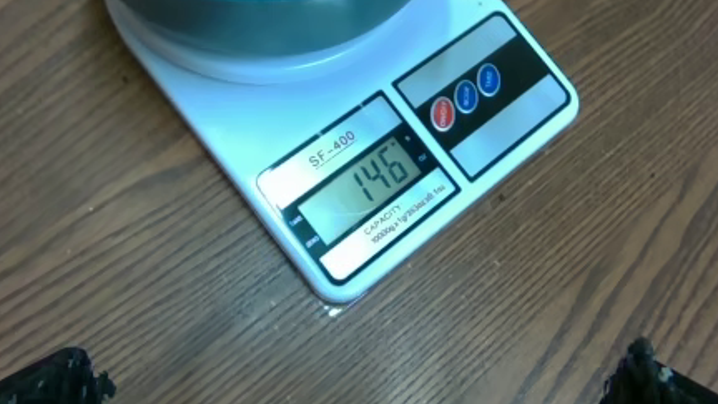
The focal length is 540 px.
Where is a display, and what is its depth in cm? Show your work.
Pixel: (384, 170)
Endpoints: (313, 225), (408, 152)
Size in pixels = sqrt((408 - 313)^2 + (225 - 152)^2) = 120 px
Real size ≈ 5.1 cm
Distance from the camera = focal length * real size / size in pixels = 540 * 5.1 / 120 = 22.9 cm
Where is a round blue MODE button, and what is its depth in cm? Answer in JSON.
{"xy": [487, 72], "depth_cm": 24.6}
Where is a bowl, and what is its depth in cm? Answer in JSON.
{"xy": [240, 24], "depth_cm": 16.9}
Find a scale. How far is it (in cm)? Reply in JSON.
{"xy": [363, 135], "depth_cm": 22.9}
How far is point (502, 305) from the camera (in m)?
0.231
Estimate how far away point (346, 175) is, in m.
0.224
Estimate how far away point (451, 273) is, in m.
0.234
